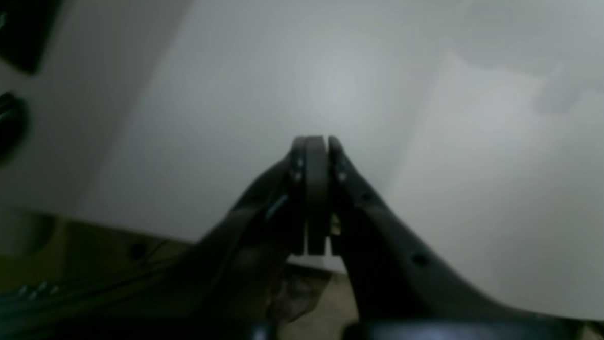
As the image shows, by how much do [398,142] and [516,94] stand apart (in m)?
0.076

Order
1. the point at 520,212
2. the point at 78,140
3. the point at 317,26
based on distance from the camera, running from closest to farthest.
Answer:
the point at 520,212 < the point at 317,26 < the point at 78,140

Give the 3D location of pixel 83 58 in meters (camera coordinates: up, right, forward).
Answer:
(0.125, -0.243, 0.317)

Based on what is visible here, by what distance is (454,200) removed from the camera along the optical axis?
175 mm

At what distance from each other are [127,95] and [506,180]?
13.34 inches

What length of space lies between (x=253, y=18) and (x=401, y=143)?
0.174 m

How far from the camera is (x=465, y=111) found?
17.7 cm

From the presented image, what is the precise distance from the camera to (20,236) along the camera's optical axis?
713 mm

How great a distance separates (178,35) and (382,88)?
8.24 inches

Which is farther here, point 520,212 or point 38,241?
point 38,241

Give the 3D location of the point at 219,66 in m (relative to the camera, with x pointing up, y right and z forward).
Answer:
(0.094, -0.075, 0.257)

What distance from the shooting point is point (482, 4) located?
0.586 ft

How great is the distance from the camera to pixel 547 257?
0.504 feet

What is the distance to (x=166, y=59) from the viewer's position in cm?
27.8

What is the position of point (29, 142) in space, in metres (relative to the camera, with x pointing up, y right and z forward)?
(0.033, -0.321, 0.337)

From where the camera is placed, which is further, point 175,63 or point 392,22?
point 175,63

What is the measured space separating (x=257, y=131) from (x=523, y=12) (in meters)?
0.203

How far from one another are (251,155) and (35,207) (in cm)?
28.2

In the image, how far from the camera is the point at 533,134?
16.1cm

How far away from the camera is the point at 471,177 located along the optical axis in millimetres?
172

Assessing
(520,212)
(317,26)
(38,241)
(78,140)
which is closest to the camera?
(520,212)

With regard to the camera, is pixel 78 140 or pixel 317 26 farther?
pixel 78 140

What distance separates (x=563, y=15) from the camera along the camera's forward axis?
16.0 centimetres
